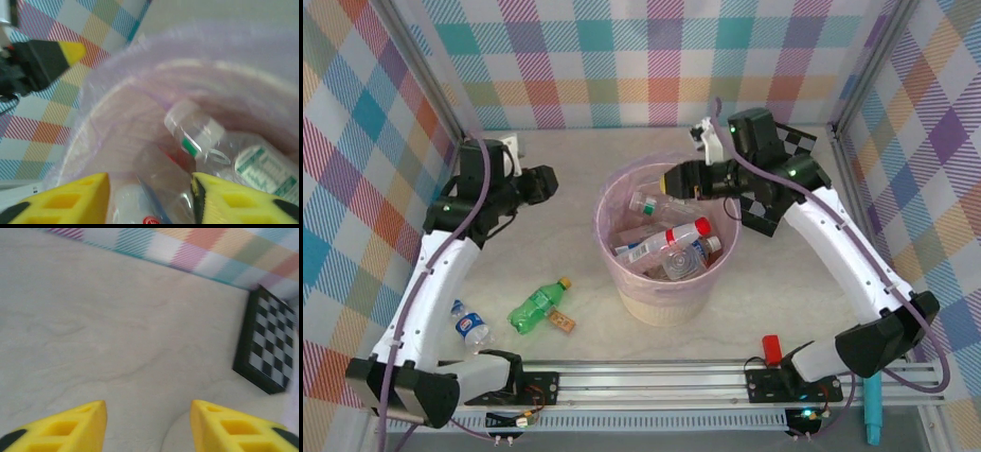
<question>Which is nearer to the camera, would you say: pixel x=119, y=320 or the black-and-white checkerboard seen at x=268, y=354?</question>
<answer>Pixel x=119, y=320.</answer>
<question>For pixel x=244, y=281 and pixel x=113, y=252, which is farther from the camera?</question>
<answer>Pixel x=244, y=281.</answer>
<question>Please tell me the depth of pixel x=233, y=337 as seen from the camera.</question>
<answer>55.8 cm.</answer>
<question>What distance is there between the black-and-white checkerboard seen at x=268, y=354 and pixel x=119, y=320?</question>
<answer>43.9 cm.</answer>
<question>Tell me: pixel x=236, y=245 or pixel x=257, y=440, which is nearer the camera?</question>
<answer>Pixel x=257, y=440.</answer>
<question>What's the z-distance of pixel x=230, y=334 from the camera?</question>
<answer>55.9 cm.</answer>
